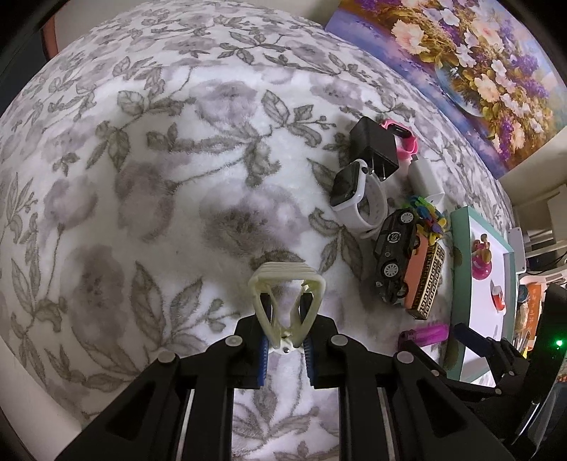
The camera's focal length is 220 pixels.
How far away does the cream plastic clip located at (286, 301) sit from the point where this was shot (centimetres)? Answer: 14.2 cm
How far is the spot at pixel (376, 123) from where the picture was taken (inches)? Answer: 6.8 in
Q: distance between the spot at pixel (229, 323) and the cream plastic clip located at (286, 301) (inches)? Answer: 1.6 in
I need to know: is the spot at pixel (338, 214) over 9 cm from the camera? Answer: yes
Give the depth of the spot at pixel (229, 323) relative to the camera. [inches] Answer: 5.1 in
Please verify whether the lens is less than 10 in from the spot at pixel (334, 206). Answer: yes
